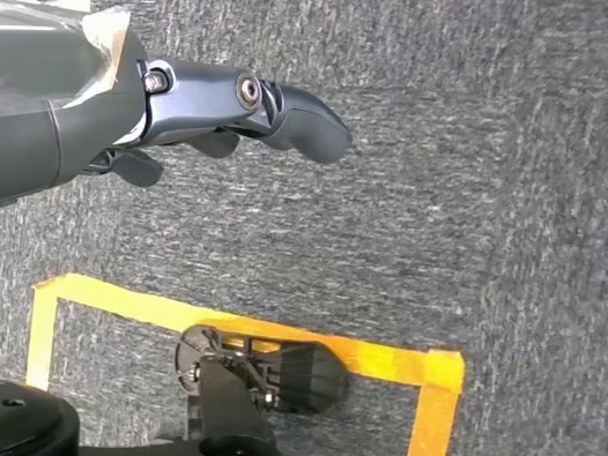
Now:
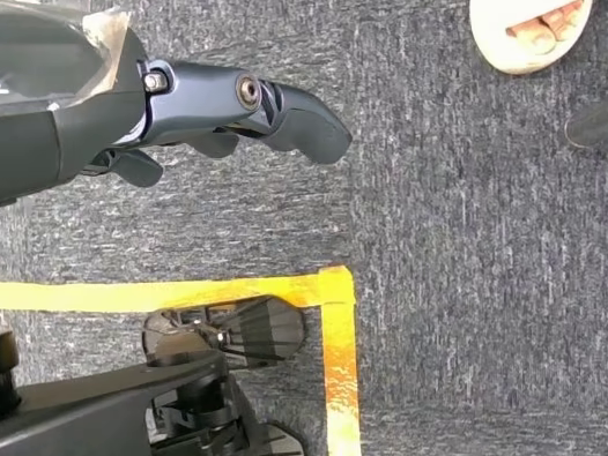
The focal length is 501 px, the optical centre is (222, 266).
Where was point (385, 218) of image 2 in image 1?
[518, 314]
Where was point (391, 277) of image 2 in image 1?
[508, 377]
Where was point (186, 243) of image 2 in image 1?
[289, 284]
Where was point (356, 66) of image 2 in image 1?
[528, 143]
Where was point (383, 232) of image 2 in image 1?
[511, 328]
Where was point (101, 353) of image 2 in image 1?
[167, 373]
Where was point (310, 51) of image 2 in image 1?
[478, 114]
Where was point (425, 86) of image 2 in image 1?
[604, 183]
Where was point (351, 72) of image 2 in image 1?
[521, 148]
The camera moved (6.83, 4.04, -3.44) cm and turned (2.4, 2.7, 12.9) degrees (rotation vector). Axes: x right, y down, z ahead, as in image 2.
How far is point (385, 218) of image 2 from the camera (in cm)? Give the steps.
In image 1: (518, 314)
Lens distortion: small
Without the rotation = (518, 314) rotated by (-2.4, -2.7, -12.9) degrees = (493, 270)
Parallax in x = 493 - 385 = 108 px
Pixels from centre = 493 - 222 = 271 px
Depth = (focal length * move right - pixels from centre * move ahead) / parallax = (501 * 6.83 - 271 * (-3.44)) / 108 = (3421.83 - (-932.24)) / 108 = 4354.07 / 108 = 40.3 cm
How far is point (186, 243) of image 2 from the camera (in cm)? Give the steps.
In image 1: (289, 284)
Lens distortion: small
Without the rotation = (289, 284) rotated by (-2.4, -2.7, -12.9) degrees = (270, 292)
Parallax in x = 270 - 186 = 84 px
Pixels from centre = 270 - 222 = 48 px
Depth = (focal length * move right - pixels from centre * move ahead) / parallax = (501 * 6.83 - 48 * (-3.44)) / 84 = (3421.83 - (-165.12)) / 84 = 3586.95 / 84 = 42.7 cm
